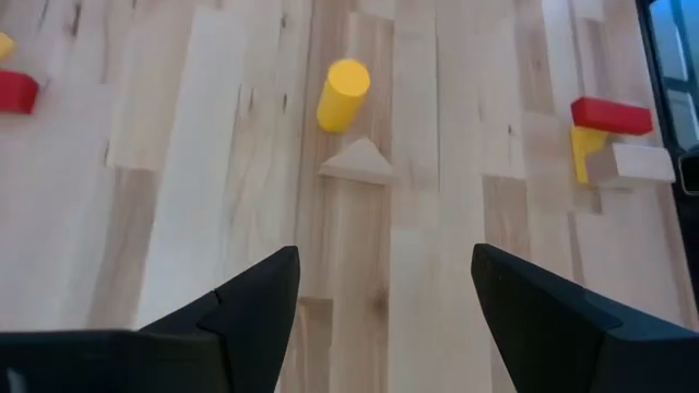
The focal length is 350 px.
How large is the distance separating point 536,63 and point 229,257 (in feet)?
1.187

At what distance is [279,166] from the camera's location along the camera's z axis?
0.280 meters

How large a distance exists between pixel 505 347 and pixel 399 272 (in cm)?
19.6

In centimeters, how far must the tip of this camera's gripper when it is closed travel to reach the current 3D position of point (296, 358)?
17.5

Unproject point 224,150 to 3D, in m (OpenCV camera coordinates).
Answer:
(-0.099, -0.039, 0.273)

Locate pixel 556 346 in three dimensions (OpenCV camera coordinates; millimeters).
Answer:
(40, 29, 69)

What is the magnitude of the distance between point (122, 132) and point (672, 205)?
525mm

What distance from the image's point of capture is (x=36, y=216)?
0.761 ft

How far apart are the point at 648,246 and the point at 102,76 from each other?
513mm

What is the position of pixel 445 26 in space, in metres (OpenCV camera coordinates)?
(0.093, -0.176, 0.357)

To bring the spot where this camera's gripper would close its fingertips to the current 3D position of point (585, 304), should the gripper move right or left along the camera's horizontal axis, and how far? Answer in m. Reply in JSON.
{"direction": "right", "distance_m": 0.034}

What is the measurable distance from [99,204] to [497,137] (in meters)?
0.334

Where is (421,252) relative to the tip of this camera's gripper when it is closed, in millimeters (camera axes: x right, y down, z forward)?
(46, 24, 182)

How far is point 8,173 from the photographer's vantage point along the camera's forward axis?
0.768 feet

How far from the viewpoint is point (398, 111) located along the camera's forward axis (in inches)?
12.55

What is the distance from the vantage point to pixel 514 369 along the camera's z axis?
84 millimetres

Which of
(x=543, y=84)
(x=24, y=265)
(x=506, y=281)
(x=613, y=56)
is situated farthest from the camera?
(x=613, y=56)

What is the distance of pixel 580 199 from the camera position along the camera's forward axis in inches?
13.60

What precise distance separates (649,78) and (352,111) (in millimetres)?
389

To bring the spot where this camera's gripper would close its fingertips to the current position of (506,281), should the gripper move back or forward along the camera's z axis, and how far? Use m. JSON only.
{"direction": "back", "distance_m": 0.024}

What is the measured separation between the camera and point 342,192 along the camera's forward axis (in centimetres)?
28.7

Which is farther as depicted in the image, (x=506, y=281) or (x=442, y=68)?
(x=442, y=68)

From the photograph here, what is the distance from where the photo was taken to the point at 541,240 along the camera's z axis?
1.058 ft

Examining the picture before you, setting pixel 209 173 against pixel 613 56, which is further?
pixel 613 56

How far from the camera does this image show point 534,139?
0.350 meters

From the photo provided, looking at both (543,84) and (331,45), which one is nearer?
(331,45)

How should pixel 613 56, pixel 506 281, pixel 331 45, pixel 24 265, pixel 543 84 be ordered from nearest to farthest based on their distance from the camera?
1. pixel 506 281
2. pixel 24 265
3. pixel 331 45
4. pixel 543 84
5. pixel 613 56
